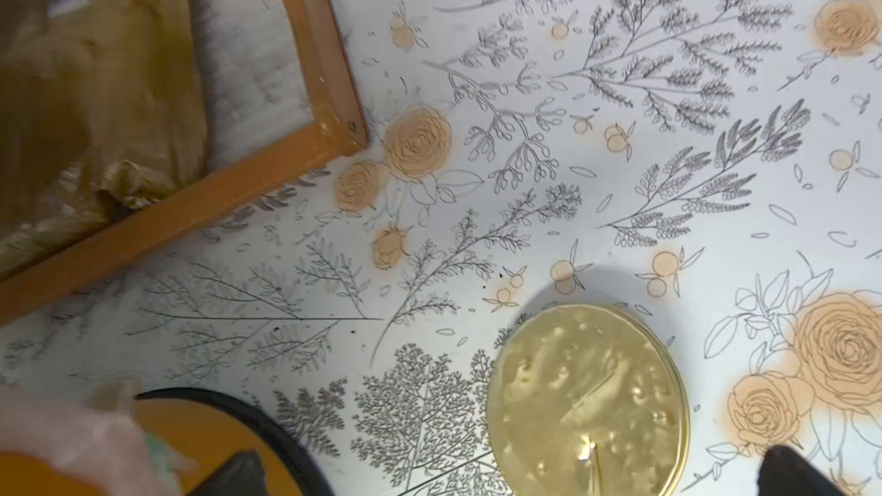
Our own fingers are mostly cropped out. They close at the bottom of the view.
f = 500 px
Compute the lateral displacement of the gold lid located at (589, 418) from the center of the fingertips. Use centimeters. Tell me briefly. Best guess: 3.5 cm to the right.
How far forward along the gripper's axis does the gold lid located at (589, 418) sit relative to the gripper's fingertips in centimeters? Tell me briefly. Approximately 9.1 cm.
